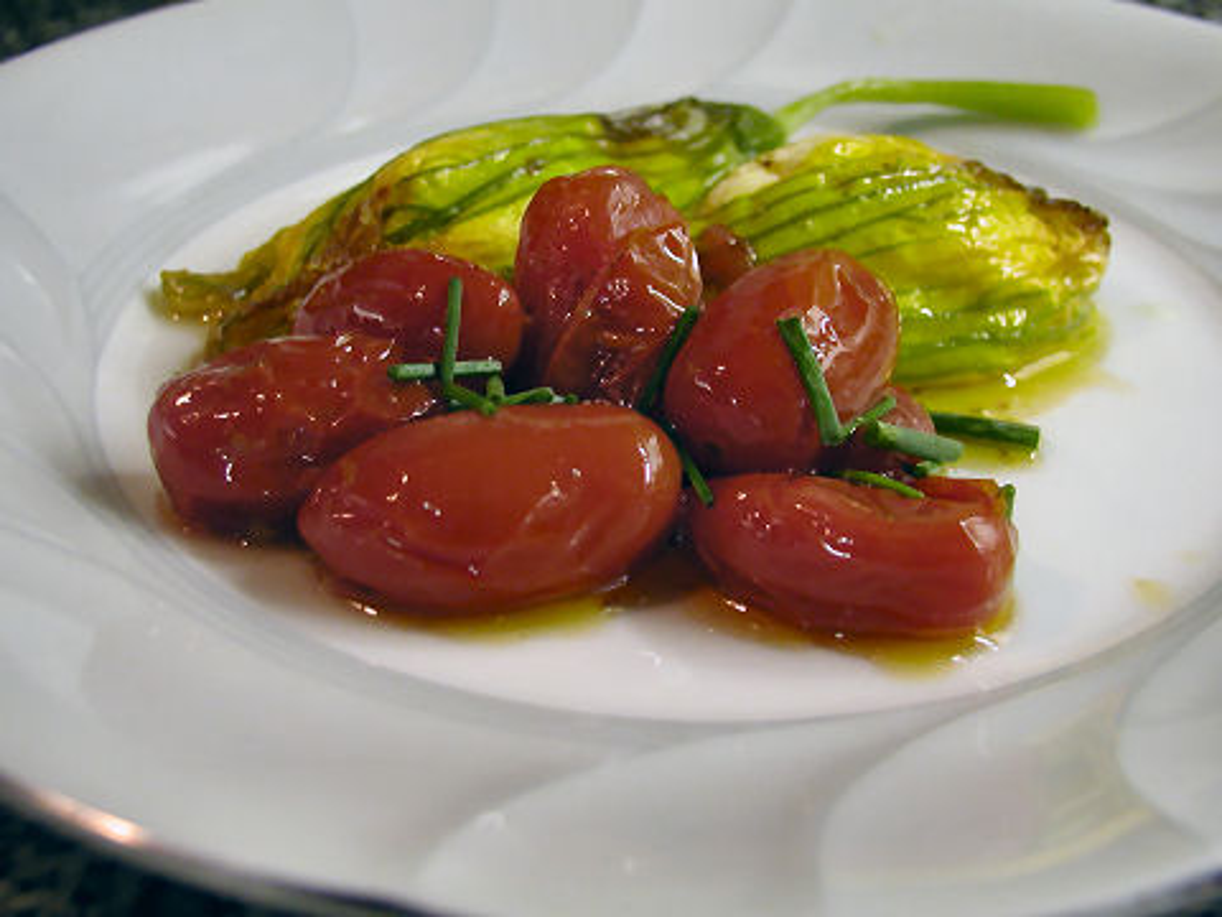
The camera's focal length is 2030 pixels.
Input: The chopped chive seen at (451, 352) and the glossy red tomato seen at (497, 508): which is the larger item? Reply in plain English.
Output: Looks like the glossy red tomato.
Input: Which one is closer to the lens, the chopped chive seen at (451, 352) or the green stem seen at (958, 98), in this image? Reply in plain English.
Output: Closer: the chopped chive
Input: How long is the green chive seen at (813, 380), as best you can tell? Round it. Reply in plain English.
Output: Around 1 cm long.
